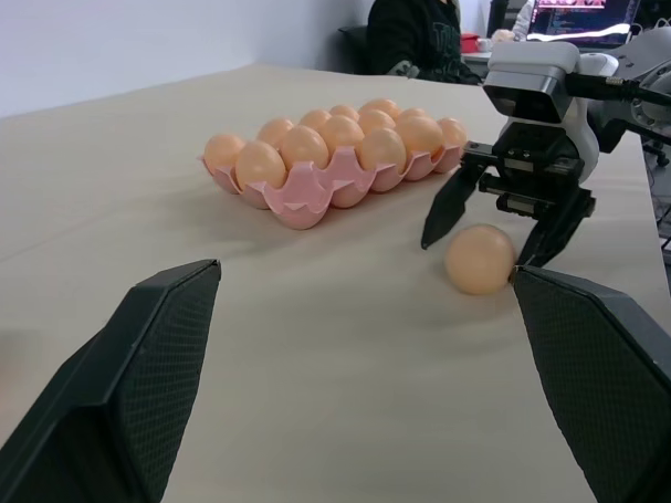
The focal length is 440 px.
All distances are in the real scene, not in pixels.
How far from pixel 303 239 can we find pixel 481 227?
0.387 feet

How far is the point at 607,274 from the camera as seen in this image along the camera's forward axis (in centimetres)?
26.6

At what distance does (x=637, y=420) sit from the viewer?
0.206 ft

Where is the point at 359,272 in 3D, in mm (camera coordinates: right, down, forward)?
(14, 12, 259)

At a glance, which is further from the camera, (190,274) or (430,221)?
(430,221)

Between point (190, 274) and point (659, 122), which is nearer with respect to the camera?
point (190, 274)

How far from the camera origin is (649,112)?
26.2 centimetres

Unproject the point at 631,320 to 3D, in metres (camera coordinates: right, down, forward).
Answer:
(0.048, 0.011, 0.069)

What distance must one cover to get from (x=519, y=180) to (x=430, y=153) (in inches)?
3.80

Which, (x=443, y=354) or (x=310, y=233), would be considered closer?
(x=443, y=354)

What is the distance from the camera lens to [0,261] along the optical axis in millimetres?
274

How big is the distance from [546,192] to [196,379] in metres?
0.25

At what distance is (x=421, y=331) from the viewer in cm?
21.7

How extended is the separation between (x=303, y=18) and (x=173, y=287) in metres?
1.07

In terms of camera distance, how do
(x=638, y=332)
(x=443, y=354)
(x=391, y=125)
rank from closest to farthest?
(x=638, y=332), (x=443, y=354), (x=391, y=125)

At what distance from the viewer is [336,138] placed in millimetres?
347

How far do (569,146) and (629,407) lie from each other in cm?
23.3

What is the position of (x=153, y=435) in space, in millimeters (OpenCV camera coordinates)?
(-28, 29, 67)

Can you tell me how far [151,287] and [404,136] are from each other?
12.68 inches

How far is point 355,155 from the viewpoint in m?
0.33

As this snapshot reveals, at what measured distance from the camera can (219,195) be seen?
0.37 m

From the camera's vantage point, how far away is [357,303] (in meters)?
0.23

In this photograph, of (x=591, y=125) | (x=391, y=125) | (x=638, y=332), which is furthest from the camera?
(x=391, y=125)
